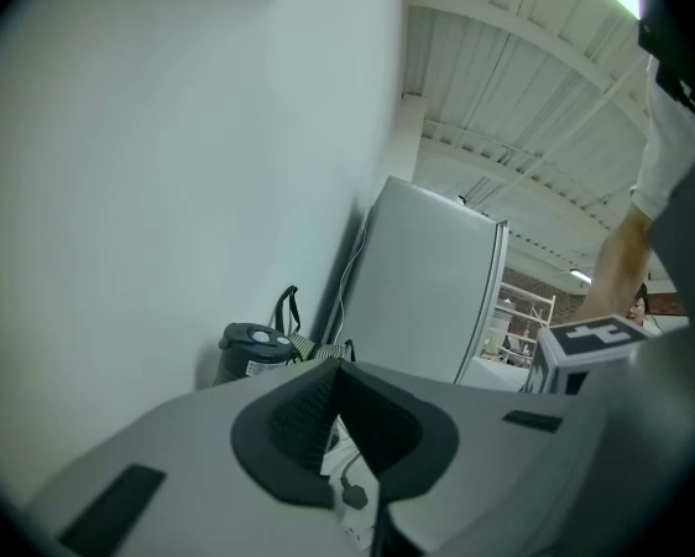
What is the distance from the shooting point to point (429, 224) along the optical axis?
2.088 feet

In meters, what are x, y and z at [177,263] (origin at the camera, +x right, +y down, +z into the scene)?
(-0.161, -0.012, 0.137)

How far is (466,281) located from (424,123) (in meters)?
2.101

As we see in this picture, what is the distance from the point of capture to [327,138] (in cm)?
34.0

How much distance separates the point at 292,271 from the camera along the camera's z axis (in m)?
0.410

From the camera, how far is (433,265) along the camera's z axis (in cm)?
63.8

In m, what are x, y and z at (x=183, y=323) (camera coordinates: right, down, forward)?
(-0.179, 0.054, 0.161)

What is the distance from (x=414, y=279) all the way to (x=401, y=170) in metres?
1.139

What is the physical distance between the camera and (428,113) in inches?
59.39

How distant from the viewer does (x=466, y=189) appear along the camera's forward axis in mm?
2560

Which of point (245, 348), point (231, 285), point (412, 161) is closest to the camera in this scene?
point (245, 348)

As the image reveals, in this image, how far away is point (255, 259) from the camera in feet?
0.860

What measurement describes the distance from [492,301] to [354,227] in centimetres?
72.0

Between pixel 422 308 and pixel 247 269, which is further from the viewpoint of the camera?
pixel 422 308

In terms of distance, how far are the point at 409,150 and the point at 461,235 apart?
3.793 ft

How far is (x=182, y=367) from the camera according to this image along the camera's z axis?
168 mm

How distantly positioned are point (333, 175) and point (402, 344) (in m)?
0.590

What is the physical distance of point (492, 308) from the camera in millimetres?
639

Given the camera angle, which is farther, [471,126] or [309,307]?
[471,126]

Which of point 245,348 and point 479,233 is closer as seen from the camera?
point 245,348

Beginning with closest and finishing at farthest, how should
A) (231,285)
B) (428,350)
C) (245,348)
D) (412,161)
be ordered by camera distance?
(245,348)
(231,285)
(428,350)
(412,161)

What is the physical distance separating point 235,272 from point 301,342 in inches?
11.76

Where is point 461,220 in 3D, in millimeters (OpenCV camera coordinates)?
(443, -214, 640)
